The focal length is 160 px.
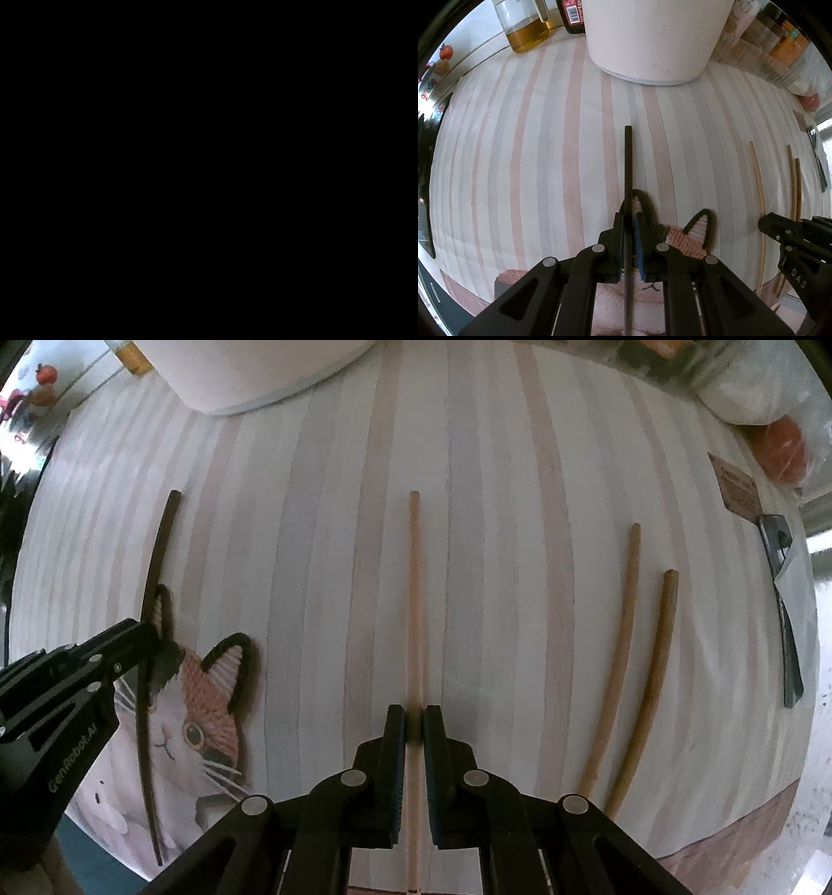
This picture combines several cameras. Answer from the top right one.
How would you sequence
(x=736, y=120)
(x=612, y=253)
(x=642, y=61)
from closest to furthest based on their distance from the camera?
1. (x=612, y=253)
2. (x=642, y=61)
3. (x=736, y=120)

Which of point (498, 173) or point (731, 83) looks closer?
point (498, 173)

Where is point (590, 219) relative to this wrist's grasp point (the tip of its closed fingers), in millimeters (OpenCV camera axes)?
(-33, 6, 7)

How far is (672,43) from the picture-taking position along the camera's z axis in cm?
10.8

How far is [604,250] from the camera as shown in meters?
0.07

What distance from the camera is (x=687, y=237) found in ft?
0.45

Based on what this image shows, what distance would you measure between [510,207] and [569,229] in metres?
0.07

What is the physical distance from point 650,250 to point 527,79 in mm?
257

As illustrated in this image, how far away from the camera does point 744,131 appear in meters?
0.16

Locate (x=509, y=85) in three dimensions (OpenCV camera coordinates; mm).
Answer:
(-182, -139, 164)

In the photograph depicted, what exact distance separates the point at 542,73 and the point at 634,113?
0.499 ft

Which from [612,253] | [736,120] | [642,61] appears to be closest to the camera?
[612,253]

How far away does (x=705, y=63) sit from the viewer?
15.2cm

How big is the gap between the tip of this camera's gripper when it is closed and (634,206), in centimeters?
1.4

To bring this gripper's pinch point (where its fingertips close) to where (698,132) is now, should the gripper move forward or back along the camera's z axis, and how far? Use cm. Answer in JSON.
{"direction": "forward", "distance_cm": 2.5}

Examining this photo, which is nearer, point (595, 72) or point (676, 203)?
point (676, 203)

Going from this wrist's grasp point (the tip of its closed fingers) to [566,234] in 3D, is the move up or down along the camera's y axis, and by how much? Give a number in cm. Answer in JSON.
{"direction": "down", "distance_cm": 2.1}

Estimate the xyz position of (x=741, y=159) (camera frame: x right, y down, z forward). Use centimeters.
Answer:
(13.5, -1.9, 15.1)

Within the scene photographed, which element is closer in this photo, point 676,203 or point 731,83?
point 676,203

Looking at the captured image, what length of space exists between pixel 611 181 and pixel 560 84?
14.2 cm

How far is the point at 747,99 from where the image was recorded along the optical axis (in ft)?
0.55

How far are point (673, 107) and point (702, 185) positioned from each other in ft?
0.29

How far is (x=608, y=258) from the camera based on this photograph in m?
0.07

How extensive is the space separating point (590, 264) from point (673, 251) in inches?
1.63

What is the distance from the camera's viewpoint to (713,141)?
0.15m

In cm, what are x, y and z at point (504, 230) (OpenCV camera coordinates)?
(-13.8, 6.1, 13.0)

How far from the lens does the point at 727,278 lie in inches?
1.98
